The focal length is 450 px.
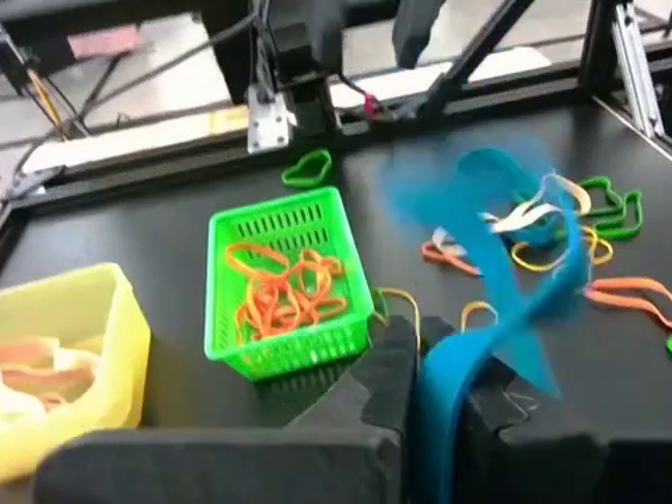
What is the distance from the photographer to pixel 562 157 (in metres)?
0.467

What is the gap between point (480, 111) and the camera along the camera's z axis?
0.548 metres

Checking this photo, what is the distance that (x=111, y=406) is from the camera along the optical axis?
0.989 ft

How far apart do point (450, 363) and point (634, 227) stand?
1.252ft

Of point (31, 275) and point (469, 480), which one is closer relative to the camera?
point (469, 480)

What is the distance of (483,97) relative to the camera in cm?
56.1

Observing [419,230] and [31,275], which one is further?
[31,275]

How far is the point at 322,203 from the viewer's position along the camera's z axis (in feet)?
1.328

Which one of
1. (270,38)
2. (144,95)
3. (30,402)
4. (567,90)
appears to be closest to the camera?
(30,402)

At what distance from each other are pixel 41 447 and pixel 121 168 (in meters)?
0.383

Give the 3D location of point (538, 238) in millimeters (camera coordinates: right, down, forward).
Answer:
(176, -12, 380)

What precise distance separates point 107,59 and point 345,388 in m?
4.220

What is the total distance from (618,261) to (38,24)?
0.920 m

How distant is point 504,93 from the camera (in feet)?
1.848

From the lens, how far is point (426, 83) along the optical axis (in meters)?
0.628

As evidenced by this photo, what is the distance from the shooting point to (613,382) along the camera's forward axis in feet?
0.934

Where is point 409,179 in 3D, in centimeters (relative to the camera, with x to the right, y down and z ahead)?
(8.0, -7.8, 48.7)
